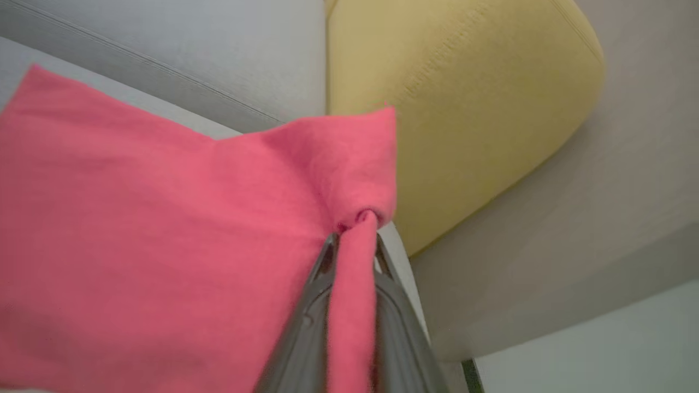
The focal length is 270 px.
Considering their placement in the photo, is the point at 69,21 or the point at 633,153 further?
the point at 633,153

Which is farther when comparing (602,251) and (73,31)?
(602,251)

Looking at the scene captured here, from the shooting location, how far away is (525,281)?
0.436 metres

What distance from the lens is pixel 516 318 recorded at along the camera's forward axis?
0.496 m

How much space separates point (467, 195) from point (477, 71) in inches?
8.74

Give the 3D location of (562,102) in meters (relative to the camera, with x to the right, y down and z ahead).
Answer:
(0.300, -0.164, 0.370)

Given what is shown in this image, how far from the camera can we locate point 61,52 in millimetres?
302

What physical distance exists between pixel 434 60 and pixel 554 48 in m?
0.150

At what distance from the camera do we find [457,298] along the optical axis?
1.756 ft

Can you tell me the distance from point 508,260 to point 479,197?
0.404ft

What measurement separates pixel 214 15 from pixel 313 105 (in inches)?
8.76

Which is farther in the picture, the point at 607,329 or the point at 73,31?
the point at 607,329

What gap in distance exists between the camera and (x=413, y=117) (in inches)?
14.83

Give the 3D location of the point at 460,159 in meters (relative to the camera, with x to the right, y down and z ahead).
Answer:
(0.177, -0.095, 0.431)

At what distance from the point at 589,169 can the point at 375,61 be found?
14.67 inches

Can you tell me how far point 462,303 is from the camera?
52.1 centimetres

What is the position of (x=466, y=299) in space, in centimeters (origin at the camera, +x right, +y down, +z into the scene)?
(22.4, 15.6, 51.8)

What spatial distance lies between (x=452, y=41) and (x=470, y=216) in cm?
33.4

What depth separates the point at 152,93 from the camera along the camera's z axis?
0.349 m

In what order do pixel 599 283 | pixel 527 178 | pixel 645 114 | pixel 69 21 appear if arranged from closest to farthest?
pixel 69 21, pixel 645 114, pixel 599 283, pixel 527 178

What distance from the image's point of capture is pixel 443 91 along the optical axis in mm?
350

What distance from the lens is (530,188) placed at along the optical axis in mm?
466

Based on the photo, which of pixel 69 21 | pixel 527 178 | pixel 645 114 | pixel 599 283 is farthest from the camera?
pixel 527 178
